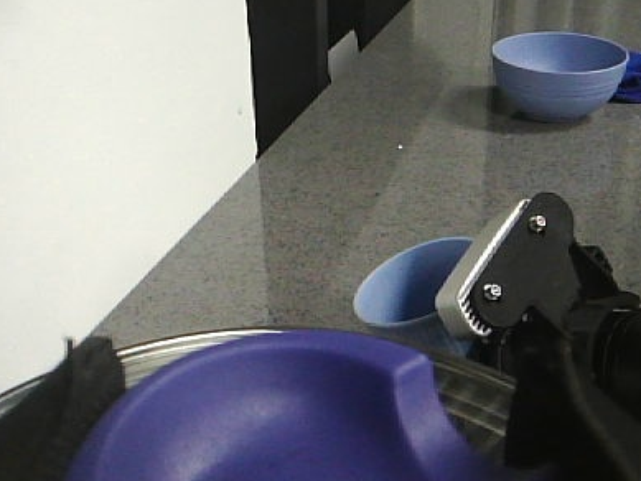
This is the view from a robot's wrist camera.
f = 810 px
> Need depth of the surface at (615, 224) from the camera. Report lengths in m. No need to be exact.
0.70 metres
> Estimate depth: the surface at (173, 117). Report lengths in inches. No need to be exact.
25 inches
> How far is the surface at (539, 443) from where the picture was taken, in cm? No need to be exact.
10 centimetres
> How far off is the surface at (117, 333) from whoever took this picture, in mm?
580 millimetres
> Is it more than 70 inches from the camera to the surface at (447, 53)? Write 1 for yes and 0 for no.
0
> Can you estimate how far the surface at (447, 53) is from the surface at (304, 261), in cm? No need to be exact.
54 centimetres
